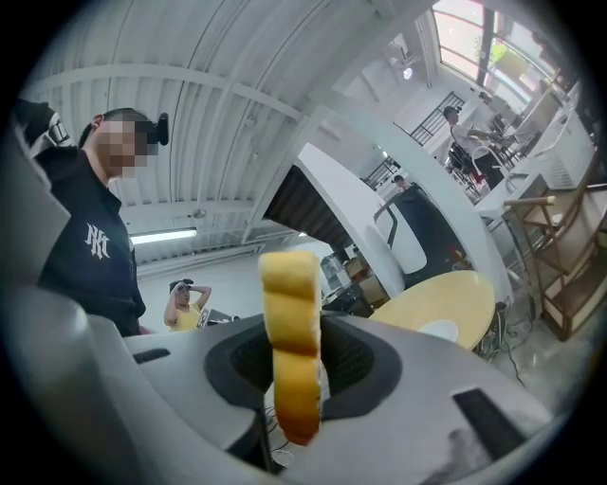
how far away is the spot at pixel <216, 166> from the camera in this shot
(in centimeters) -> 156.9 centimeters
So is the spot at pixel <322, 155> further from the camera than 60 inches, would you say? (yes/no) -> yes
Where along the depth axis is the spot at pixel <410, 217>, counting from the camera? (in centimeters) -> 122.3 centimeters
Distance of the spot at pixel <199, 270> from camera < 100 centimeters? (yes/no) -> no
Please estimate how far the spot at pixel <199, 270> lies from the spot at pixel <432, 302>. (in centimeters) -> 377.5 centimeters
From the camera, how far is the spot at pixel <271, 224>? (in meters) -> 3.136 meters
